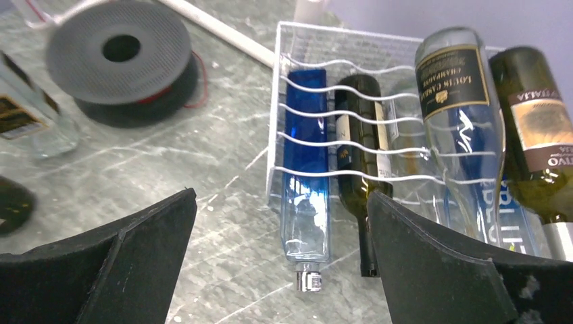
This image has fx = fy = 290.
Is the hand placed to the right of the wine bottle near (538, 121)? Return JSON.
=> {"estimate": false}
Comparing the black label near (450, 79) with the spool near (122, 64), which one lies farther from the fingertips of the gripper? Return JSON.
=> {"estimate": "spool"}
Would moving the gripper ahead by 0.4 metres carry its fingertips past the wine bottle? Return JSON.
=> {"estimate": true}
Image-space vertical direction needed to move the spool onto the wine bottle: up or down? Return JSON.
=> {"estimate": "down"}
